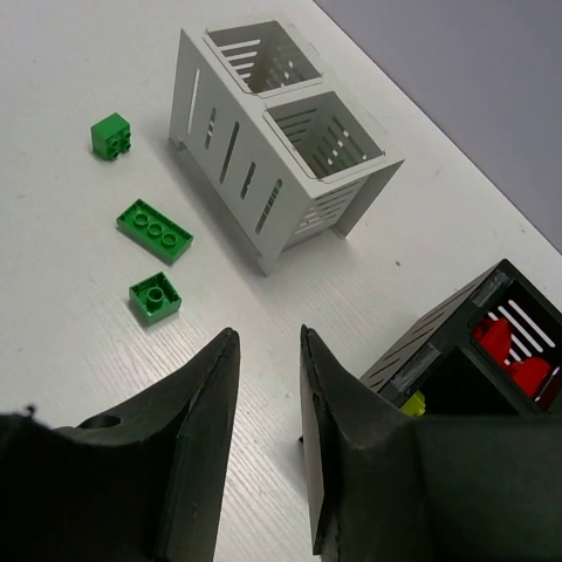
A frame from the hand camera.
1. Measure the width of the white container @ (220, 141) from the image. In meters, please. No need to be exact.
~0.15 m
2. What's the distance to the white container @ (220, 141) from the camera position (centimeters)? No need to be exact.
~40 cm
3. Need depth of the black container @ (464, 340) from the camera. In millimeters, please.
~321 mm
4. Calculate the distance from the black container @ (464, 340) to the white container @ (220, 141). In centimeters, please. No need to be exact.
~26 cm
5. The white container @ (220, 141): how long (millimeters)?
~229 mm
